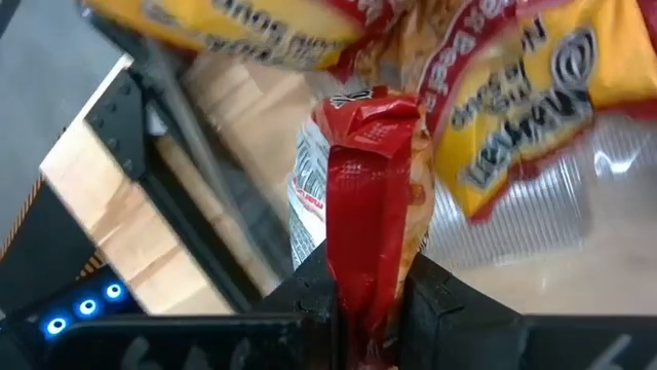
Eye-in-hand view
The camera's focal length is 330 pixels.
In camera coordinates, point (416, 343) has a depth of 0.070 m.
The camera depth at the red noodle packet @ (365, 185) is 0.064 m.
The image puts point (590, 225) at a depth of 0.184 m.
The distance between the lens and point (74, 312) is 1.241 m.
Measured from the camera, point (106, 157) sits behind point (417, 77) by 0.127 m.
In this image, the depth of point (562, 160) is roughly 0.178 m.
